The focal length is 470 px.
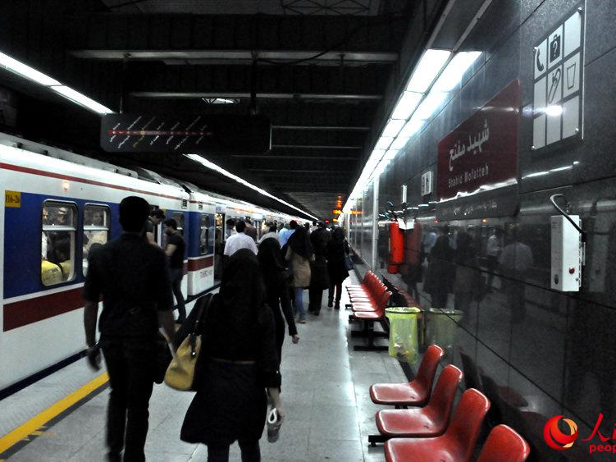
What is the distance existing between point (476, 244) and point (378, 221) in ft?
25.0

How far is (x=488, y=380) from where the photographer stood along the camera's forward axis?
3.09m

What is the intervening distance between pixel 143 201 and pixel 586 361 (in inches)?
99.8

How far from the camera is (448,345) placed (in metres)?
4.25

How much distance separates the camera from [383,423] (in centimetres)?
317

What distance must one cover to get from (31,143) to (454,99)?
4.48m

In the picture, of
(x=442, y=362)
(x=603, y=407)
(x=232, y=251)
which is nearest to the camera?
(x=603, y=407)

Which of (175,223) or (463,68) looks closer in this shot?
(463,68)

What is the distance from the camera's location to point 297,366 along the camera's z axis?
18.4 ft

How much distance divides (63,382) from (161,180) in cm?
490

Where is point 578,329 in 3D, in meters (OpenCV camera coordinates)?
(1.12, 0.41, 1.93)

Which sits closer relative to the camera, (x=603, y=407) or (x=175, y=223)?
(x=603, y=407)

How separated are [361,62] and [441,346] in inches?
176

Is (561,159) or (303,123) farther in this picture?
(303,123)

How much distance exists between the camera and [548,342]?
2.19 metres

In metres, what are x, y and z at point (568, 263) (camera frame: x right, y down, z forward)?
(1.07, 0.13, 1.92)

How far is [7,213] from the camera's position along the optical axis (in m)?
4.44

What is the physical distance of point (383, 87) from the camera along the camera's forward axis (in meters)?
6.95

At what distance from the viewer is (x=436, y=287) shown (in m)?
4.70

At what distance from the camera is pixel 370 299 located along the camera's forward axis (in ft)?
26.4

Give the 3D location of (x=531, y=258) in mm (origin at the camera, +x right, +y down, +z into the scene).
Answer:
(1144, 138, 2385)

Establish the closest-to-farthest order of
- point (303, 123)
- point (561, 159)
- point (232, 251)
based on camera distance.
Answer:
point (561, 159) < point (232, 251) < point (303, 123)

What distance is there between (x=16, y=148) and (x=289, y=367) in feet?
12.2
